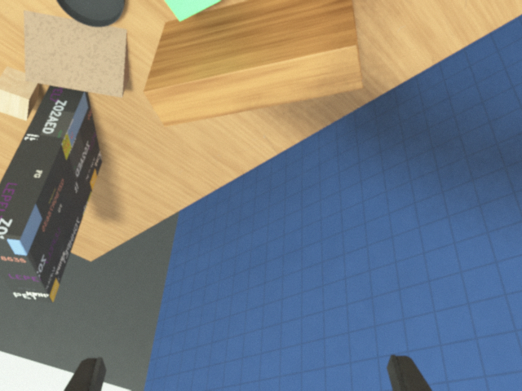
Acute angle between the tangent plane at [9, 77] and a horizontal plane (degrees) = 90°
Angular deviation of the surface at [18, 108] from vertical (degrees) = 90°
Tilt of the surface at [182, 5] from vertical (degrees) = 90°
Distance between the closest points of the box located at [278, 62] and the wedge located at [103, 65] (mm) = 44 millimeters
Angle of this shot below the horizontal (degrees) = 37°
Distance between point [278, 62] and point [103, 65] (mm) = 223 millimeters
